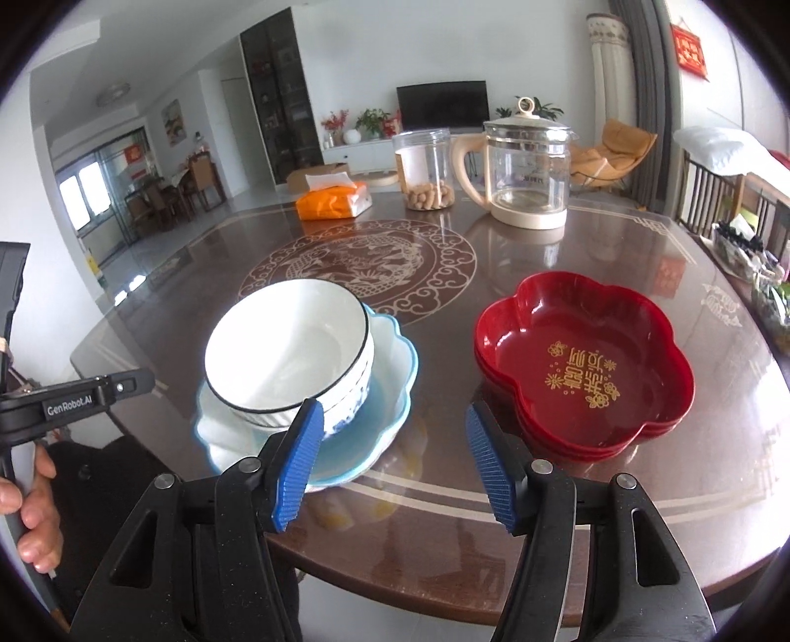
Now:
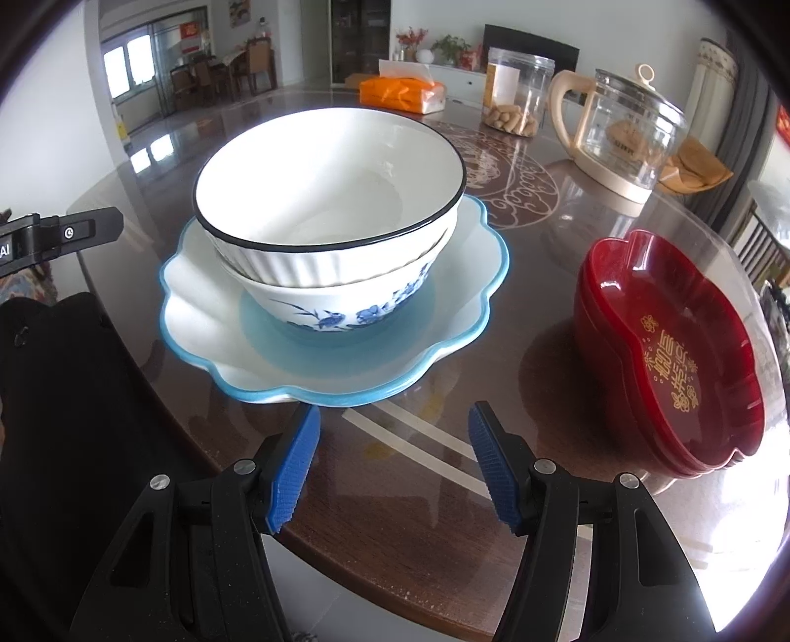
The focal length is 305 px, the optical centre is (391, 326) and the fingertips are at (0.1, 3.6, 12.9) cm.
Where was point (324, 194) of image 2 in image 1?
[288, 350]
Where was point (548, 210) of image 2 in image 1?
[466, 280]
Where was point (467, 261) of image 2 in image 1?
[394, 365]
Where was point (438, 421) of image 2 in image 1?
[421, 476]
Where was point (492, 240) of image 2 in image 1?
[405, 347]
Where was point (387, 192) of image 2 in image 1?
[323, 339]
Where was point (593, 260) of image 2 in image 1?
[481, 331]
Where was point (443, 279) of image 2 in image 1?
[385, 378]
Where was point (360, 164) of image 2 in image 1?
[305, 323]
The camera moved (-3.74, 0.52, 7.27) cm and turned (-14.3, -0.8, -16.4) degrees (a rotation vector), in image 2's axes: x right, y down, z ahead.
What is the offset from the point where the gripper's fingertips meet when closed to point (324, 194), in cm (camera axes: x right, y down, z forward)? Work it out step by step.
Match in image 1: (288, 350)
Lens distortion: too large to triangulate
Estimated depth ≈ 15.2 cm
Right of the camera ≈ -3.6 cm
Down from the camera ≈ -7.2 cm
From the fingertips = (right, down, depth) - fingertips = (-3.6, -7.2, 15.2) - (0.1, 3.6, 12.9) = (-3.7, -10.8, 2.3) cm
Would closing now pinch that exact spot? no
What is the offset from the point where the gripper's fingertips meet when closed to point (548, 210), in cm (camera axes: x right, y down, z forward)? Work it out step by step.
Match in image 1: (466, 280)
Lens distortion: too large to triangulate
Estimated depth ≈ 26.2 cm
Right of the camera ≈ 15.8 cm
Down from the camera ≈ -11.8 cm
From the fingertips = (right, down, depth) - fingertips = (15.8, -11.8, 26.2) - (0.1, 3.6, 12.9) = (15.7, -15.4, 13.3) cm
Would closing now pinch that exact spot? no
